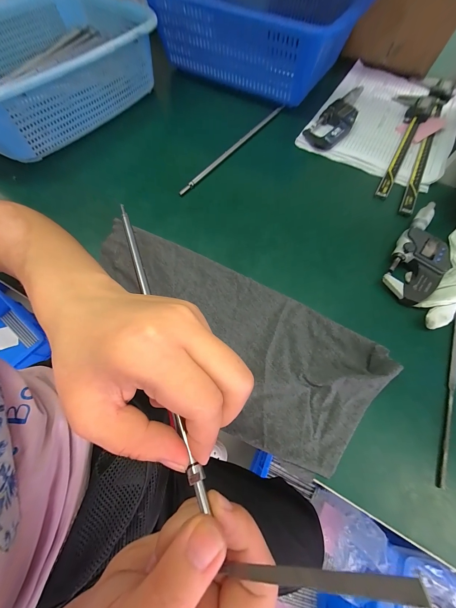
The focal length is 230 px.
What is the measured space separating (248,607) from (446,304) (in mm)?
296

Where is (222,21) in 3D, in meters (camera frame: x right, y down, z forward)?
(-0.007, -0.356, 0.288)

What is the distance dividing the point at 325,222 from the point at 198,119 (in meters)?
0.35

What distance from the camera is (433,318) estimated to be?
0.773 ft

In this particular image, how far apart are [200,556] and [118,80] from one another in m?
0.53

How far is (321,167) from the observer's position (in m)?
0.37

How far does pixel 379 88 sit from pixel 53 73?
20.89 inches

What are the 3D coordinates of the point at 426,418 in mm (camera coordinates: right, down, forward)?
(187, 108, 216)

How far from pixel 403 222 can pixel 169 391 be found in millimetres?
374

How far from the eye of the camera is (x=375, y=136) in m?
0.38

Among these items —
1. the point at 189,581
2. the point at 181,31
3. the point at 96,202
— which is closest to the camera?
the point at 189,581

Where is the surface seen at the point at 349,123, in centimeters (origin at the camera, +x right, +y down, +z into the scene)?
(19.8, -29.3, 37.2)

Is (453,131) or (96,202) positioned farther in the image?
(453,131)

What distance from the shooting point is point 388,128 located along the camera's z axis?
385mm

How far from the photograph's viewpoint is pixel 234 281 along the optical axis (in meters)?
0.26

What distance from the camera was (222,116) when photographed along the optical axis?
1.513 ft

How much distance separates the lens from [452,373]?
224 mm

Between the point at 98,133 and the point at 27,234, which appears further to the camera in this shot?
the point at 98,133

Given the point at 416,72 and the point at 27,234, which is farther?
the point at 416,72

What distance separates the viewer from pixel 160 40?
1.208ft

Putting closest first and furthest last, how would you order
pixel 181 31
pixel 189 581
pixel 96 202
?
pixel 189 581 → pixel 96 202 → pixel 181 31

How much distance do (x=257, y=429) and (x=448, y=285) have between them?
0.26 metres

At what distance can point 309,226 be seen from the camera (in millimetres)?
414
